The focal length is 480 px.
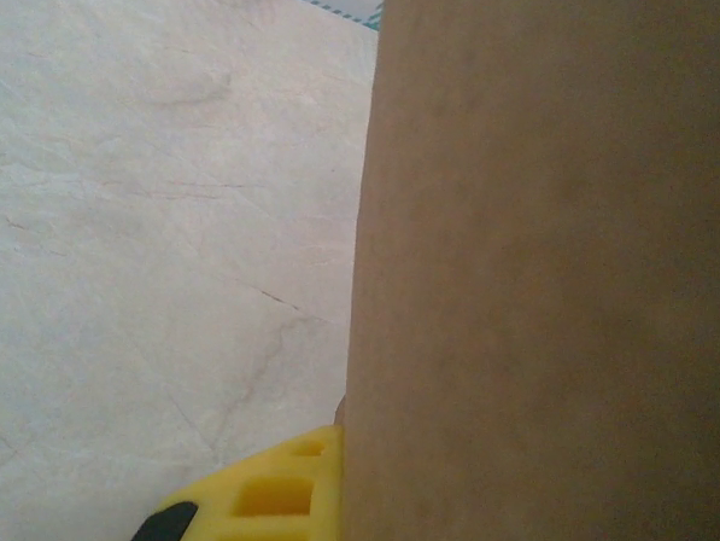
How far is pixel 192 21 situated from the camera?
0.873 feet

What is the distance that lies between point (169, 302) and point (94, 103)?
96 mm

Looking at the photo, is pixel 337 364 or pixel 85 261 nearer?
pixel 85 261

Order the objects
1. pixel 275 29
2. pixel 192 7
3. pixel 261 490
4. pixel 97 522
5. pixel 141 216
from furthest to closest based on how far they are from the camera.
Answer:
pixel 275 29 > pixel 192 7 > pixel 141 216 > pixel 97 522 > pixel 261 490

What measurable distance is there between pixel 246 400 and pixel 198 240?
67 millimetres

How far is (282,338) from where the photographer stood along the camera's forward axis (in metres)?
0.188

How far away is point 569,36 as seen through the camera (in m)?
0.048

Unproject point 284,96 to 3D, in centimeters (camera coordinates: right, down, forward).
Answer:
(-4.5, -10.4, 28.0)

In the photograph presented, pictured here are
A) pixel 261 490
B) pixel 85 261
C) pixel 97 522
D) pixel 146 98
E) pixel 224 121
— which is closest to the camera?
pixel 261 490

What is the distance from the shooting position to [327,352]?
19.8cm

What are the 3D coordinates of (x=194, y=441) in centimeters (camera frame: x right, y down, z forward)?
(-5.2, 5.4, 14.7)

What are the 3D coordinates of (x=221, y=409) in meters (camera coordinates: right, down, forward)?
(-0.046, 0.047, 0.157)

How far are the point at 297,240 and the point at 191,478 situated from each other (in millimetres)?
113

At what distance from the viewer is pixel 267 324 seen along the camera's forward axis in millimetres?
187

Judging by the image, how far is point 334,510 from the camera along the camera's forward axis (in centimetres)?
6.1

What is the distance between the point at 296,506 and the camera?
7.2 cm

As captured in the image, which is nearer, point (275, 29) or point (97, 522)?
point (97, 522)

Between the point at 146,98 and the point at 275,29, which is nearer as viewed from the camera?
the point at 146,98

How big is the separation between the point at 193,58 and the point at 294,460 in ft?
0.783

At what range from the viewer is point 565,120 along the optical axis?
1.93 inches

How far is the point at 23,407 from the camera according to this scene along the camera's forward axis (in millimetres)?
125

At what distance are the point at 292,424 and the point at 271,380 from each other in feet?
0.057

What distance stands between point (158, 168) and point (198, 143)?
2.9 centimetres
